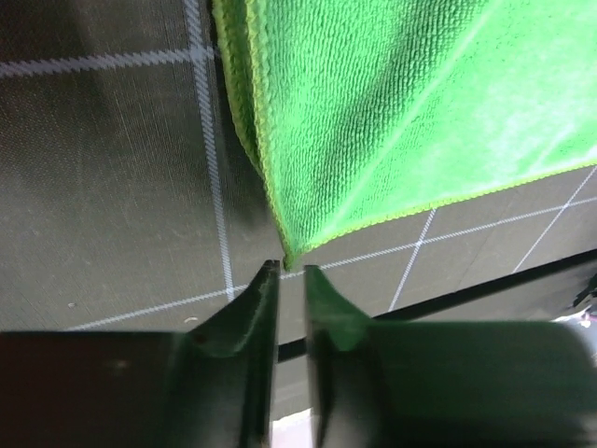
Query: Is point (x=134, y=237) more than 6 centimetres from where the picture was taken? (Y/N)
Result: Y
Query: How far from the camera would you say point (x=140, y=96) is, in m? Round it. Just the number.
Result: 0.10
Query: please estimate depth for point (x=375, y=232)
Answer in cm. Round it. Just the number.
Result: 18
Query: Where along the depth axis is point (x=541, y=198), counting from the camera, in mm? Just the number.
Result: 212
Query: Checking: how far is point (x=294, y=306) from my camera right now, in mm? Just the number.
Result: 204
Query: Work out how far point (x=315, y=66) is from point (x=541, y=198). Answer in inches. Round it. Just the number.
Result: 7
